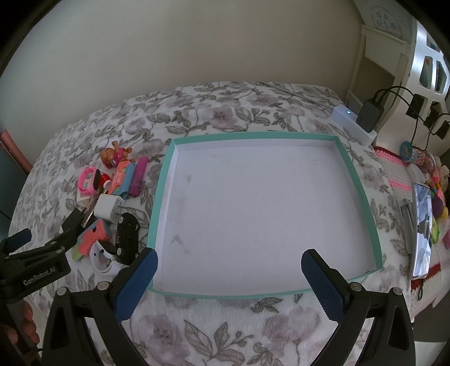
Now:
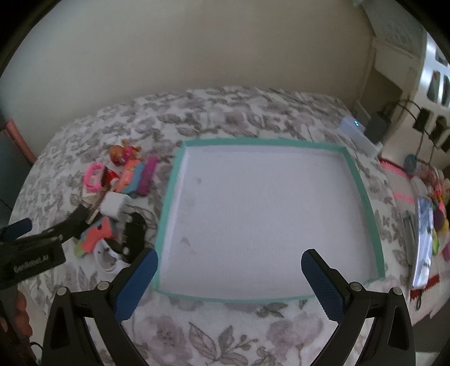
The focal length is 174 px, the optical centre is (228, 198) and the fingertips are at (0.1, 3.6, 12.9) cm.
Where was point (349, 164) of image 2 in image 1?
[342, 153]
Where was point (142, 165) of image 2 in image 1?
[133, 166]
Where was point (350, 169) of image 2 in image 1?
[343, 159]
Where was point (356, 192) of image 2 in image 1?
[350, 182]
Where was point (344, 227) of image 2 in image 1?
[339, 218]
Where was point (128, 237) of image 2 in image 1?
[121, 237]
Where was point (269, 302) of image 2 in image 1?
[264, 297]
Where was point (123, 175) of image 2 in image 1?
[115, 177]
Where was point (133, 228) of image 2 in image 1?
[126, 229]
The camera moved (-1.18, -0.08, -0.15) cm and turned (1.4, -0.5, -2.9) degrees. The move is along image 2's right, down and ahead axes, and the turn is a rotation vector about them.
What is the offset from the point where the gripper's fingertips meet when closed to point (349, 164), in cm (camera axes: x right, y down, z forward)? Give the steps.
Match in image 1: (342, 153)
Lens distortion: too large to triangulate
Depth by eye ≈ 24.5 cm
Right of the camera ≈ 21.1 cm
Down from the camera ≈ -6.0 cm
Offset = (right, down, depth) - fingertips = (21.1, -6.0, 24.5) - (0.1, 3.6, 12.9) = (21.0, -9.6, 11.6) cm
Between the fingers? no
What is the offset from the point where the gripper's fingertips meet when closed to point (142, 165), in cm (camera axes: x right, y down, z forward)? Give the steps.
Match in image 1: (133, 166)
Lens distortion: too large to triangulate
Depth by eye ≈ 27.4 cm
Right of the camera ≈ -15.1 cm
Down from the camera ≈ -5.8 cm
Offset = (right, down, depth) - fingertips = (-15.1, -5.8, 27.4) - (0.1, 3.6, 12.9) = (-15.2, -9.4, 14.5) cm
Between the fingers? no
